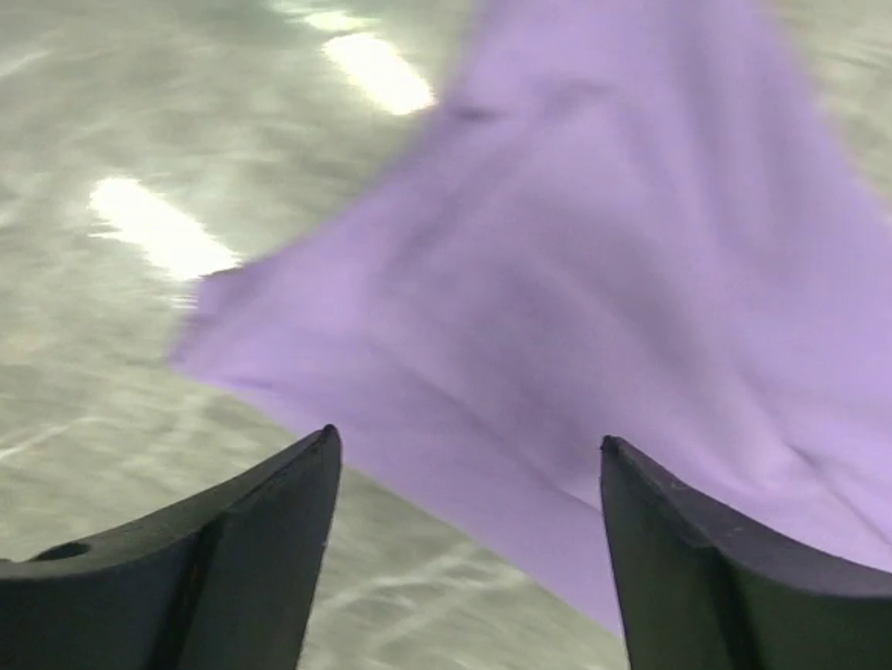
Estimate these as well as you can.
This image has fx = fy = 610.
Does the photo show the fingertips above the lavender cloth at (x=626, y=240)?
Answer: No.
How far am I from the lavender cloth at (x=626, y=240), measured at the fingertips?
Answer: 12.3 centimeters.
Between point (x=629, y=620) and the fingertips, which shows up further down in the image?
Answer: Point (x=629, y=620).
